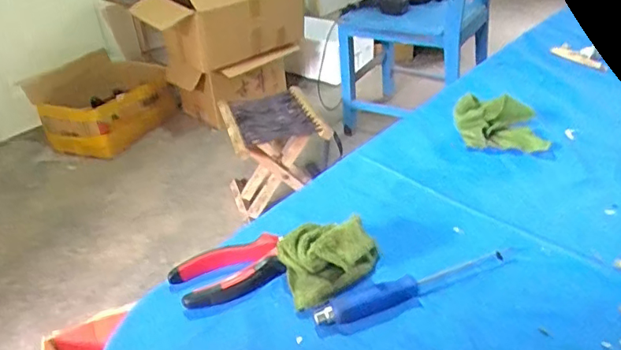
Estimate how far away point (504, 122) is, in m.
0.643
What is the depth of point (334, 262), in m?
0.456
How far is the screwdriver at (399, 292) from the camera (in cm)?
46.4
